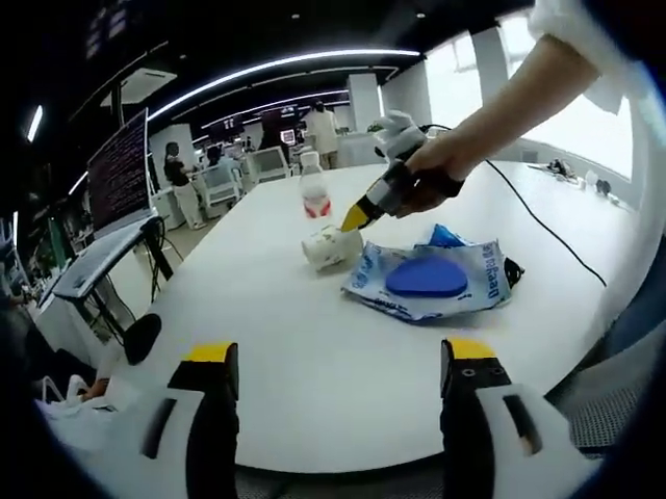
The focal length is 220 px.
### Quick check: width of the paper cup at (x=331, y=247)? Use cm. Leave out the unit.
6

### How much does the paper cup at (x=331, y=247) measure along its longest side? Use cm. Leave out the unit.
9

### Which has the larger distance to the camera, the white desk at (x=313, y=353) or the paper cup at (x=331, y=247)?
paper cup

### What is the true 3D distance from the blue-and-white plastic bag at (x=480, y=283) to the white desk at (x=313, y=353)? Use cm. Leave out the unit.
21

